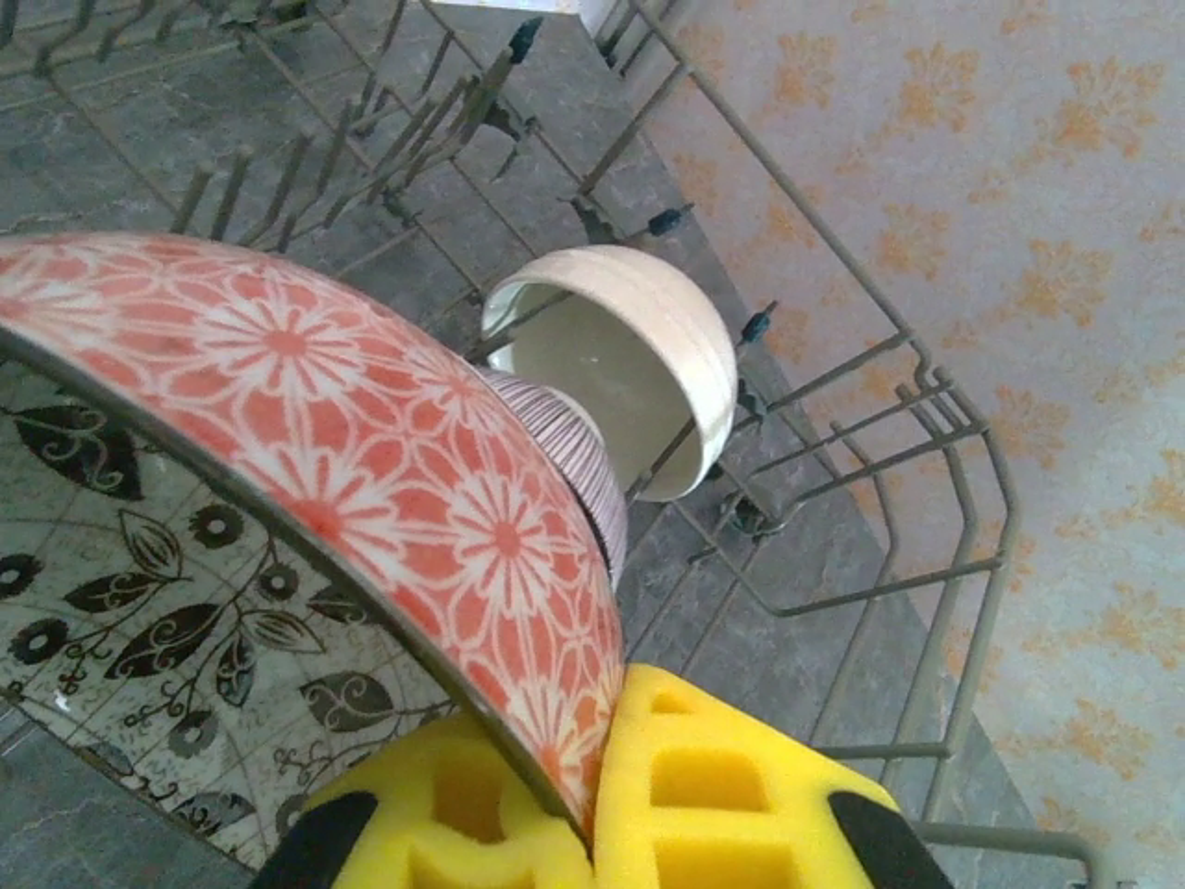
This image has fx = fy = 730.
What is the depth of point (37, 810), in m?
0.230
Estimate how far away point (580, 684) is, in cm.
7.0
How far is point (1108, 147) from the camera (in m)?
0.392
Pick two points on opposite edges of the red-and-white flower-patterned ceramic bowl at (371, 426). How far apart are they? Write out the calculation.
Actual size ≈ 7.0 cm
Edges: (87, 233), (621, 674)
Size in the image = sqrt((621 - 87)^2 + (674 - 233)^2) = 693 px
